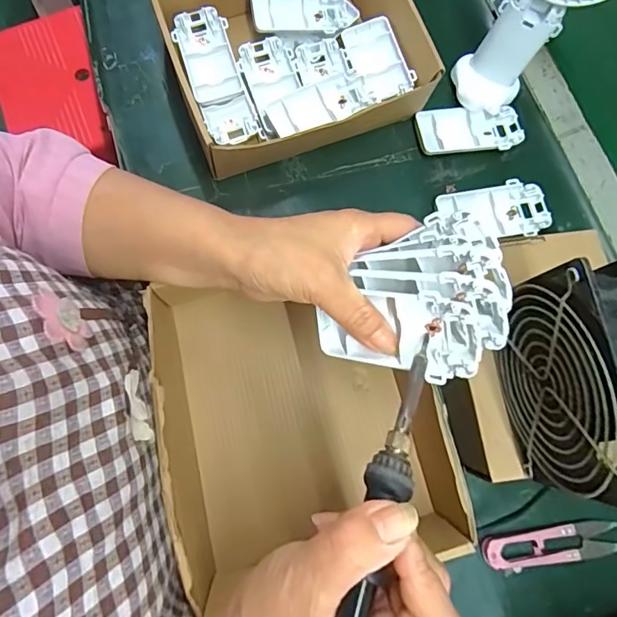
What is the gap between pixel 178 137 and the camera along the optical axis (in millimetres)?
427

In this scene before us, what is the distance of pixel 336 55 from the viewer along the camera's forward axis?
0.42 m

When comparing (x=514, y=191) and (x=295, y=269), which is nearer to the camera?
(x=295, y=269)

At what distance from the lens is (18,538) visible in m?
0.23

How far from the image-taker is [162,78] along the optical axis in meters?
0.43

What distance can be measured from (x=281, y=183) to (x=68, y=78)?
1.805 ft

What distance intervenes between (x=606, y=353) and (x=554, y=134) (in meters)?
0.28

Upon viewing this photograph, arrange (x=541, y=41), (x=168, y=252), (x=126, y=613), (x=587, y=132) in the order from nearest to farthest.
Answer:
(x=126, y=613) → (x=168, y=252) → (x=541, y=41) → (x=587, y=132)

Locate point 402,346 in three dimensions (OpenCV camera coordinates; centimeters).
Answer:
(5.3, 1.7, 29.4)

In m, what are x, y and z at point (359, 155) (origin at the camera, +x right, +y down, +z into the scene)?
(0.047, -0.146, 0.431)

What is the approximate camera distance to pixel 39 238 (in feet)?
1.06

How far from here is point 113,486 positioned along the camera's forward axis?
10.89 inches

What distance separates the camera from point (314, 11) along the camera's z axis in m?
0.43

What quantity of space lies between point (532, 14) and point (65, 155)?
38.7 cm

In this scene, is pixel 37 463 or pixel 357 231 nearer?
pixel 37 463

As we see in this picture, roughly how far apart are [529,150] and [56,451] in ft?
1.44

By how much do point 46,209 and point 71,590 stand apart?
221 millimetres

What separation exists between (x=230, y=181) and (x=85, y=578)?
299 millimetres

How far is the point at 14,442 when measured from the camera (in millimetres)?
233

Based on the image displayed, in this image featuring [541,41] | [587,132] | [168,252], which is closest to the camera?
[168,252]

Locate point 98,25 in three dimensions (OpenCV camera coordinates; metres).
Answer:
(-0.213, -0.288, 0.430)

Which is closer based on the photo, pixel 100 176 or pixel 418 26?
pixel 100 176

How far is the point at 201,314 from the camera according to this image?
402mm
